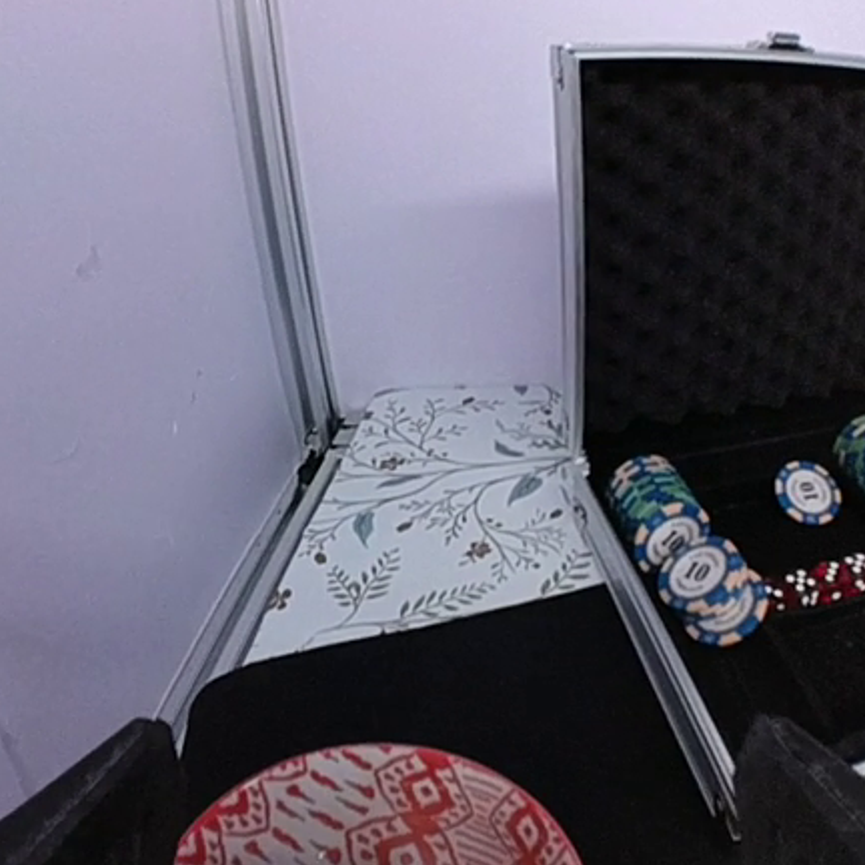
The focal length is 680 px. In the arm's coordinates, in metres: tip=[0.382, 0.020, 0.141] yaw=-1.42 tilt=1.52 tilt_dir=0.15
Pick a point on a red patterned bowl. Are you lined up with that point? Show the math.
Red patterned bowl: pixel (349, 827)
Going straight down, the gripper lands: below the image
Error right in the image ≈ -0.045 m
Error up in the image ≈ 0.046 m
Image right, in the arm's axes = (cos(yaw), sin(yaw)) = (cos(-1.42), sin(-1.42)) = (0.150, -0.989)
Image up, in the arm's axes = (-sin(yaw), cos(yaw)) = (0.989, 0.150)
Move = error right * image right + error up * image up = -0.045 * (0.150, -0.989) + 0.046 * (0.989, 0.150) = (0.039, 0.051) m
New position = tip + move = (0.382, 0.020) + (0.039, 0.051) = (0.421, 0.071) m
Length of the move = sqrt(0.039^2 + 0.051^2) = 0.064 m
Lined up (within 0.02 m)? 0.064 >= 0.02, so no
